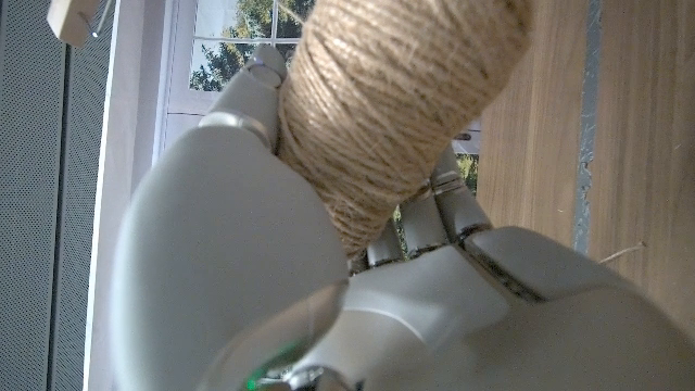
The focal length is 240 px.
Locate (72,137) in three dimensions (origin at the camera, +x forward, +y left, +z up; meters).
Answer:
(1.041, 1.162, 0.254)

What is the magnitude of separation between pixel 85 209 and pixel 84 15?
4.172 feet

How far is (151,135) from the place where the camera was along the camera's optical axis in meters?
0.598

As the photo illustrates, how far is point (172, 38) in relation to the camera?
597mm

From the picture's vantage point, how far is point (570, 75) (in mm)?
286

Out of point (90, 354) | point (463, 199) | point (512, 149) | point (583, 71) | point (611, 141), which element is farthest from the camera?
point (90, 354)

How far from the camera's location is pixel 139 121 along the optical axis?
0.602 meters

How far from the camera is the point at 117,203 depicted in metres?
0.594

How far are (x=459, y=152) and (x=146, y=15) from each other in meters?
0.822

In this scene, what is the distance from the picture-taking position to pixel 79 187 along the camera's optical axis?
3.427ft

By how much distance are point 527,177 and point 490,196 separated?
0.353ft

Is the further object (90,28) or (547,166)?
(547,166)

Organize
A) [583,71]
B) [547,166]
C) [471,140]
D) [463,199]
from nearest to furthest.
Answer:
[463,199] → [583,71] → [547,166] → [471,140]

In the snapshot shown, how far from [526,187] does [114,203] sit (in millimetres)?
862

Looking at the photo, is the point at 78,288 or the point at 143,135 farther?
the point at 78,288

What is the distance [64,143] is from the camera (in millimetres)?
1020

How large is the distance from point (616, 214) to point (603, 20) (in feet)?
0.608

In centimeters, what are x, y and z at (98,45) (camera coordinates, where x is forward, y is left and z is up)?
(112.4, 113.3, 66.8)

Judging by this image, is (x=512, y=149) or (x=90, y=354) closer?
(x=512, y=149)

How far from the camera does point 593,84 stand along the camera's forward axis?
0.256 m

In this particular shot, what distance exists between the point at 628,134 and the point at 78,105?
1.682 m

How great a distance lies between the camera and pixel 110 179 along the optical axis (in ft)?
1.939

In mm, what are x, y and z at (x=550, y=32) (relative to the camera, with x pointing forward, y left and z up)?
(326, -280, 210)
